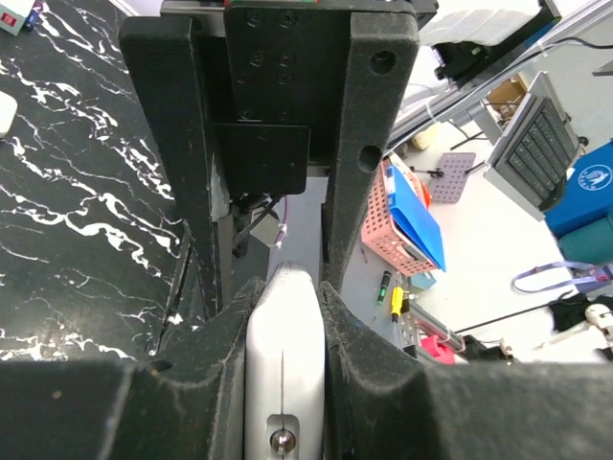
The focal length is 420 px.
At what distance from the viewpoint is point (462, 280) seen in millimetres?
2517

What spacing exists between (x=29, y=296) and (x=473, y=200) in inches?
109.56

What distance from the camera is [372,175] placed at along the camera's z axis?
5.93 inches

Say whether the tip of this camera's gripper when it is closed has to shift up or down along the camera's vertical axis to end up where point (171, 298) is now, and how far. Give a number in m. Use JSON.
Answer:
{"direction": "down", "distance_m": 0.059}

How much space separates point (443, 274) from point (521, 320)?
1.736 feet

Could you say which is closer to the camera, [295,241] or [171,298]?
[171,298]

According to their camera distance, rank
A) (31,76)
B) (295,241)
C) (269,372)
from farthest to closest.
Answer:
(295,241) > (31,76) > (269,372)

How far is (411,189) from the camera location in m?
0.997

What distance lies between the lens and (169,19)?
12.3cm

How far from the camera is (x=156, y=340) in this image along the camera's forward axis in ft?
1.410

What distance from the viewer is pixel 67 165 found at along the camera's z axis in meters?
0.439

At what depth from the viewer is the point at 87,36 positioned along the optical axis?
544 mm

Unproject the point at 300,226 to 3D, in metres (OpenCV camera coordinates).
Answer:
(-0.011, -0.006, 0.738)

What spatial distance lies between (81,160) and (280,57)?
399 millimetres

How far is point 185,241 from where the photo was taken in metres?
0.519

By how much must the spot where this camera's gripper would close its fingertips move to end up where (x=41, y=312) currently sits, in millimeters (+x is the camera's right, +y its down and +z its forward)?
(-228, 54, 207)

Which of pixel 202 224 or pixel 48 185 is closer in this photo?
pixel 202 224

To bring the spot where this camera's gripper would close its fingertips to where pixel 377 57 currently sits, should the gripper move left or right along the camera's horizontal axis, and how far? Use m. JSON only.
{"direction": "right", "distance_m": 0.029}

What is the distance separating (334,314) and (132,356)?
0.361 m

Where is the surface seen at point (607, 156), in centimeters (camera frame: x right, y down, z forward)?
(172.1, -41.8, 238.9)

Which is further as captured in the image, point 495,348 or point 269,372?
point 495,348

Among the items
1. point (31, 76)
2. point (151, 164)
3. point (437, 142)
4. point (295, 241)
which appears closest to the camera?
point (31, 76)

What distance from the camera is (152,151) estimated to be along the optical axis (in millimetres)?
545

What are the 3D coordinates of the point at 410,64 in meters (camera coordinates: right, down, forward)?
(0.032, -0.051, 0.129)

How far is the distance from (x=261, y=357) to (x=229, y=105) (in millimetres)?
111

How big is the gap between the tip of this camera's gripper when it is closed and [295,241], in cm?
56.0

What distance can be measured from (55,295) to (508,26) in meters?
0.486
